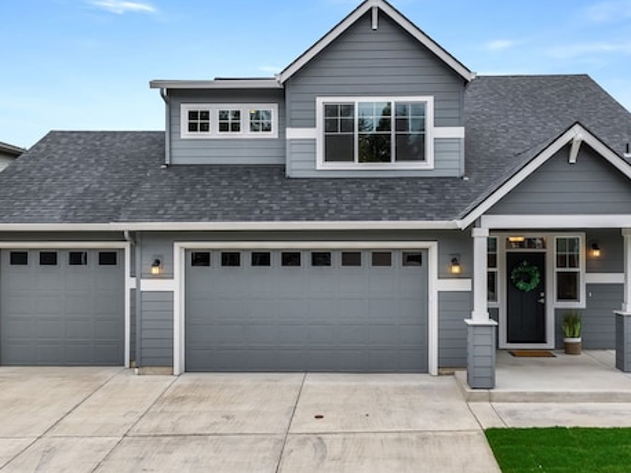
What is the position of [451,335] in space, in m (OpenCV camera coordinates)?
(2.52, 1.83, 8.86)

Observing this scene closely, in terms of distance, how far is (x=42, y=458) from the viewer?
5910 mm

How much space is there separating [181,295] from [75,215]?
8.72ft

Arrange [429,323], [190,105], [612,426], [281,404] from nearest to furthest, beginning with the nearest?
[612,426] → [281,404] → [429,323] → [190,105]

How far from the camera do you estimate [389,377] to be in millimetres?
8874

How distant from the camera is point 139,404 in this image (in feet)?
25.3

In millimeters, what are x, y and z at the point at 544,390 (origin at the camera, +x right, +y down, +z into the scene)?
(3635, 2442, 7489)

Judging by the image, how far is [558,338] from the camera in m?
10.2

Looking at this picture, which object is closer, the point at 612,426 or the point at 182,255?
the point at 612,426

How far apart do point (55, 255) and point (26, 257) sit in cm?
58

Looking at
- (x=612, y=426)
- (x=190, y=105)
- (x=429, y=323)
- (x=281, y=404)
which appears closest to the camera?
(x=612, y=426)

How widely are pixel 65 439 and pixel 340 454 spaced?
3584mm

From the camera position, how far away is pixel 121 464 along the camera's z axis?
224 inches

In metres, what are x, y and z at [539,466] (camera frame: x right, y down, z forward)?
(2.43, 2.49, 5.12)

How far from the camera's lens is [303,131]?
33.6 feet

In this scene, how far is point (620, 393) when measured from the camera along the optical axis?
7349mm

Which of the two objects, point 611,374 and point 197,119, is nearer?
point 611,374

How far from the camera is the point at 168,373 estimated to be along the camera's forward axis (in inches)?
366

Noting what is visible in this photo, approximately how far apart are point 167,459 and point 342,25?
27.7 feet

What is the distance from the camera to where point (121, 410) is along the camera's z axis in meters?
7.50

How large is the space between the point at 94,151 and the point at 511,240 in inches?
393

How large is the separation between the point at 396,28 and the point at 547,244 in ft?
18.3
